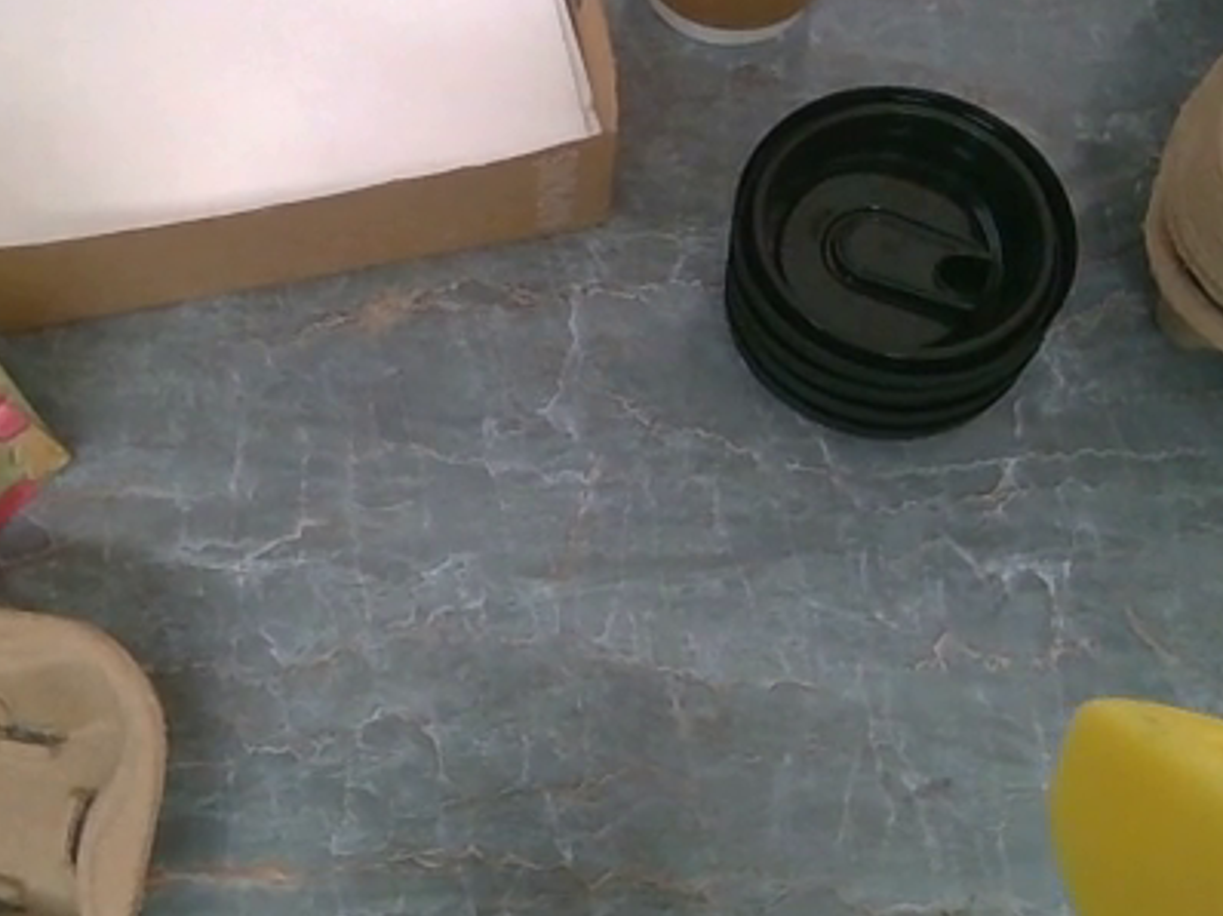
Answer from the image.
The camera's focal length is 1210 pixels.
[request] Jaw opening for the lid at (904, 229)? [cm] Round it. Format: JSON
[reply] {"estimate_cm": 9}
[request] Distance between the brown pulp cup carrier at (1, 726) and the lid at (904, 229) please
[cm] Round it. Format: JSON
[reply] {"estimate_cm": 30}
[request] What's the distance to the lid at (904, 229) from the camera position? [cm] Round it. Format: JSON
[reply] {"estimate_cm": 34}
